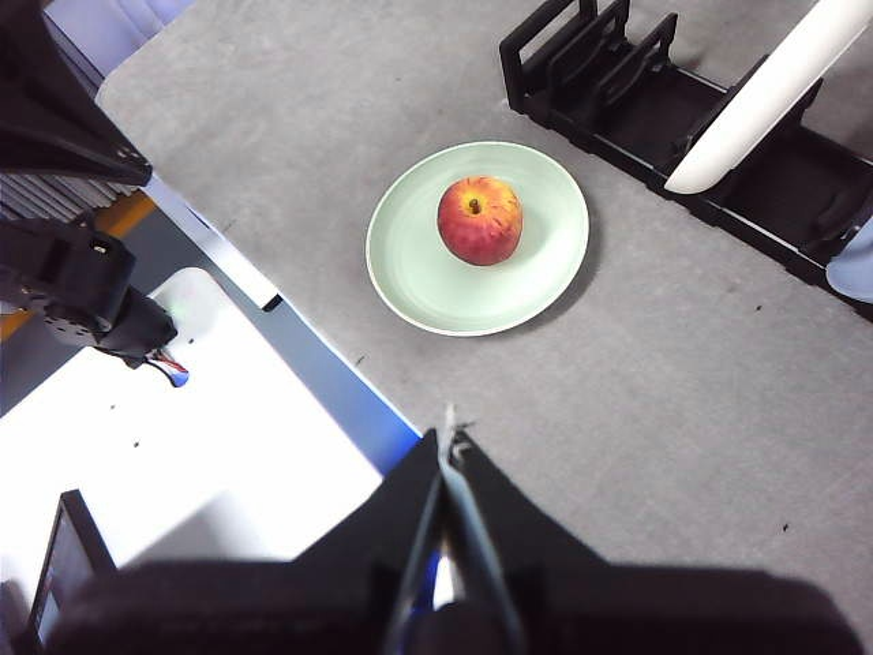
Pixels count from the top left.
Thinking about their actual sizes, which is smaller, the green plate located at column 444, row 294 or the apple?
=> the apple
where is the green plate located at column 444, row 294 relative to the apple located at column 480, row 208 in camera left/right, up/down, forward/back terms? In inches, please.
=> left 1 in; down 3 in; forward 2 in
